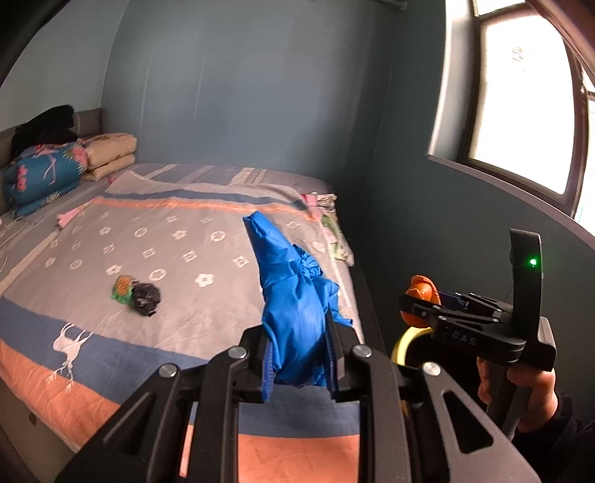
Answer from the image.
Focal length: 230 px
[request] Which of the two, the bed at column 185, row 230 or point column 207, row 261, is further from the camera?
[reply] The bed at column 185, row 230
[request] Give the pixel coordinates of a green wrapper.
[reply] column 122, row 288
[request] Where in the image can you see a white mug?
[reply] Not in view
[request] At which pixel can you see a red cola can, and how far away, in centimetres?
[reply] Not in this picture
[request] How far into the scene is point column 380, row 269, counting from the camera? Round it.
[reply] 124 cm
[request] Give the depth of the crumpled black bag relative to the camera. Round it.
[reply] 37 cm
